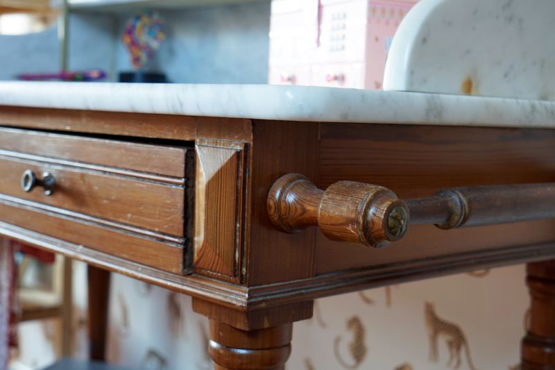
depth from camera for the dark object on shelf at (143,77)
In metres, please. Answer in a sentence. In camera coordinates, the dark object on shelf at (143,77) has a depth of 2.10 m.
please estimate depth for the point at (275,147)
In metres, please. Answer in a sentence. The estimated depth of the point at (275,147) from the camera is 1.25 m.
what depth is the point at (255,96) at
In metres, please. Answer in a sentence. The photo places the point at (255,96) at a depth of 1.20 m.
